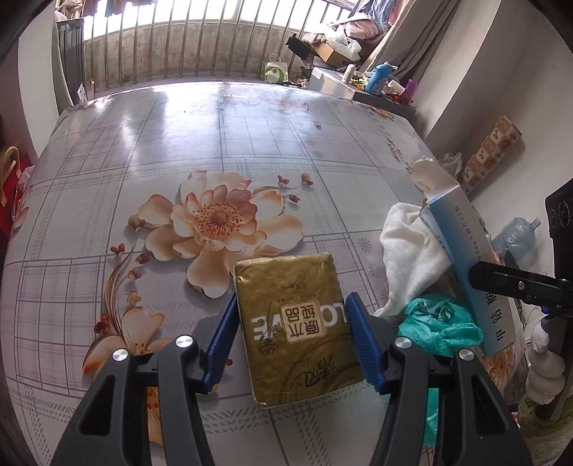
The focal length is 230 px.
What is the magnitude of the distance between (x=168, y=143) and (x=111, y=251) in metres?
0.137

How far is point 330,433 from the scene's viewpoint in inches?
3.72

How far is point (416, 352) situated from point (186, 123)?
302 mm

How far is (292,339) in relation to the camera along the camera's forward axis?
0.095 m

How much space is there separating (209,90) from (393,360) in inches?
16.14

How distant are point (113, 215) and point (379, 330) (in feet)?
0.647

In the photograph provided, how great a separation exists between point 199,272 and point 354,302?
98 mm

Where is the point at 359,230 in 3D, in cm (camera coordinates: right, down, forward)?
(6.6, -0.3, 20.0)

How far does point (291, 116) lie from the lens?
30.5 cm

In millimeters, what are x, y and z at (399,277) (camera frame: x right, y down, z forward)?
(89, 34, 161)

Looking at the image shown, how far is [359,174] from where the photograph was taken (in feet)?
0.837

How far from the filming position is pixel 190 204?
0.171 m

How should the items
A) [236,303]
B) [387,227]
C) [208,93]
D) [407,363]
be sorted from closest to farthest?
[407,363], [236,303], [387,227], [208,93]

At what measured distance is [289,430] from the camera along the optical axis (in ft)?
0.306

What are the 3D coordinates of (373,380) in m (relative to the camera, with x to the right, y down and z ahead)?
(0.031, 0.052, 0.065)

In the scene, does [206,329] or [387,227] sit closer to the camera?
[206,329]

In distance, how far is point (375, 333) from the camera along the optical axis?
0.080 m

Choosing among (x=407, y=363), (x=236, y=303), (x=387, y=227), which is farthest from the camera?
(x=387, y=227)

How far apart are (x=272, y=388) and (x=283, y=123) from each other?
0.977 feet

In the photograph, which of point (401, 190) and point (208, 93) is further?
point (208, 93)

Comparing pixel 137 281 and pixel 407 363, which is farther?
pixel 137 281

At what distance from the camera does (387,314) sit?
0.147m

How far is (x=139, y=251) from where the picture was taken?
13.7cm
